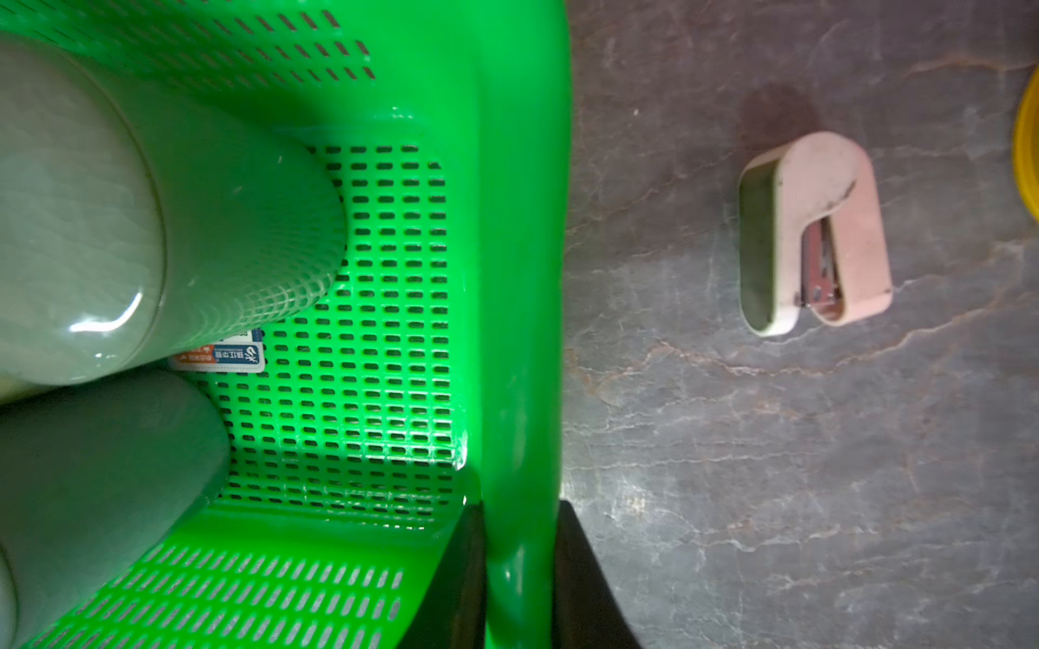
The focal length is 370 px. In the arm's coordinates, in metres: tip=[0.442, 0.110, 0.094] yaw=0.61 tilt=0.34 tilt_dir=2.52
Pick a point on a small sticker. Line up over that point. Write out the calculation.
Small sticker: pixel (225, 354)
Going straight down, the gripper lands at: (515, 527)
Offset right in the picture ≈ -0.156 m
Offset up in the picture ≈ 0.021 m
Picture right, in the arm's axes = (cos(yaw), sin(yaw)) = (cos(0.61), sin(0.61)) = (0.820, 0.573)
Picture up, in the arm's axes = (-sin(yaw), cos(yaw)) = (-0.573, 0.820)
Move = offset right × picture right + offset up × picture up = -0.156 × (0.820, 0.573) + 0.021 × (-0.573, 0.820) = (-0.140, -0.072) m
Goal = tip + move = (0.442, 0.110) + (-0.140, -0.072) = (0.302, 0.038) m
Length of the move = √((-0.140)² + (-0.072)²) = 0.157 m
Lined up already (within 0.02 m)? 0.157 ≥ 0.02, so no
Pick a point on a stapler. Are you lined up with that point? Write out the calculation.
Stapler: pixel (814, 236)
Going straight down, the gripper lands at: (515, 527)
Offset right in the picture ≈ 0.098 m
Offset up in the picture ≈ 0.073 m
Picture right, in the arm's axes = (cos(yaw), sin(yaw)) = (cos(0.61), sin(0.61)) = (0.820, 0.573)
Picture up, in the arm's axes = (-sin(yaw), cos(yaw)) = (-0.573, 0.820)
Move = offset right × picture right + offset up × picture up = 0.098 × (0.820, 0.573) + 0.073 × (-0.573, 0.820) = (0.039, 0.116) m
Goal = tip + move = (0.442, 0.110) + (0.039, 0.116) = (0.481, 0.226) m
Length of the move = √(0.039² + 0.116²) = 0.122 m
Lined up (within 0.02 m)? 0.122 ≥ 0.02, so no
